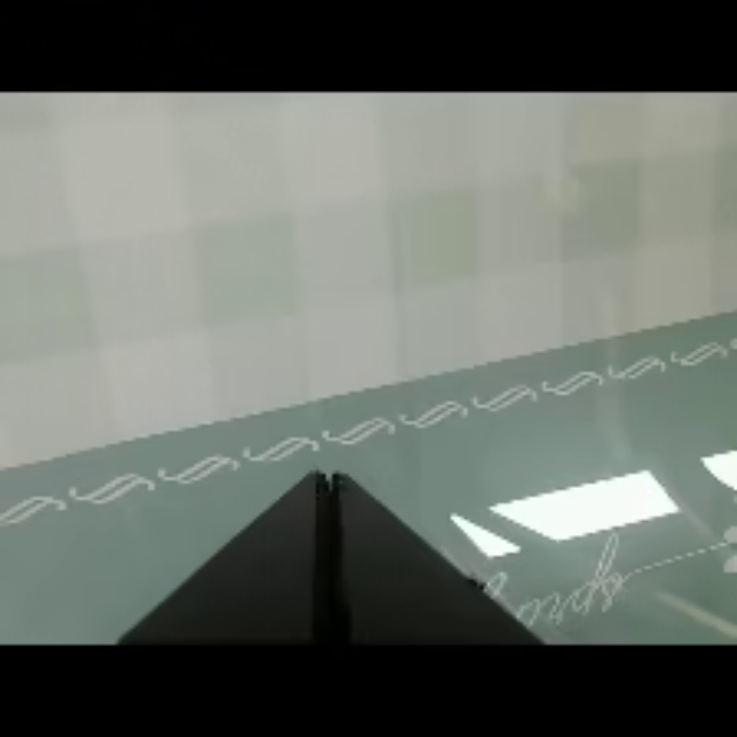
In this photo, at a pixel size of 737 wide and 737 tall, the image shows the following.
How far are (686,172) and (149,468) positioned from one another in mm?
264

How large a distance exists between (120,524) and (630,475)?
24.4 centimetres

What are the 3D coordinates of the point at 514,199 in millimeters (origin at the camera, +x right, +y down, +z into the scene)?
(71, -76, 329)

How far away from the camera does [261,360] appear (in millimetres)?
317

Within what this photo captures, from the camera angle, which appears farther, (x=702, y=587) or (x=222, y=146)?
(x=702, y=587)

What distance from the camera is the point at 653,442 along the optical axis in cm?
39.2

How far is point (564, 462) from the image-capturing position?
0.379 metres

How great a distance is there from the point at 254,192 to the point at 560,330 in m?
0.152

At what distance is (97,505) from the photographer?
315mm

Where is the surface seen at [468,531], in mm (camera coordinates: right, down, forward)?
(59, 71, 373)

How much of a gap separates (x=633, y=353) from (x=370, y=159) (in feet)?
0.526

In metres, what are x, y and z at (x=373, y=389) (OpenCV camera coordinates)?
(0.013, 0.004, 0.337)

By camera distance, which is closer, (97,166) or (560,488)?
(97,166)

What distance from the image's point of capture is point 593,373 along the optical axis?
14.52 inches

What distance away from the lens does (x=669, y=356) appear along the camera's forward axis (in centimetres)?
37.9

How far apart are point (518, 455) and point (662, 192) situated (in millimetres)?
134

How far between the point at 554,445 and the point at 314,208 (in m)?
0.163

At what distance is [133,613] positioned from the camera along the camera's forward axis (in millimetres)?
333

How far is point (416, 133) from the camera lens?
1.008 ft

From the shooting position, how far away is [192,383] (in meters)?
0.312

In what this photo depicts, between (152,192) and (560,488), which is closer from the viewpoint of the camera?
(152,192)
